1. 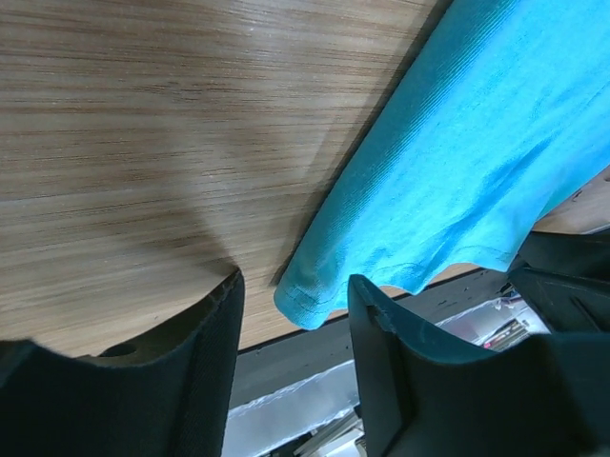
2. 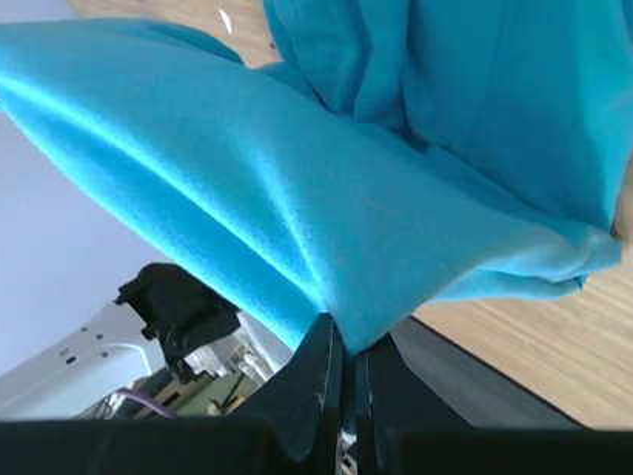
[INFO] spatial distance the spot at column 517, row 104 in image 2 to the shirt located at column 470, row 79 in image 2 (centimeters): 2.1
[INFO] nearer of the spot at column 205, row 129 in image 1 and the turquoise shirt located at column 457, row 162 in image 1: spot at column 205, row 129 in image 1
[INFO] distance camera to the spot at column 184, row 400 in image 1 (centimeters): 7.1
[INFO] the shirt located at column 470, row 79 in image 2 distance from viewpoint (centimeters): 22.6
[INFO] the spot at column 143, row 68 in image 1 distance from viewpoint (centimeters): 7.0
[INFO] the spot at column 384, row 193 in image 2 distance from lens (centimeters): 16.0
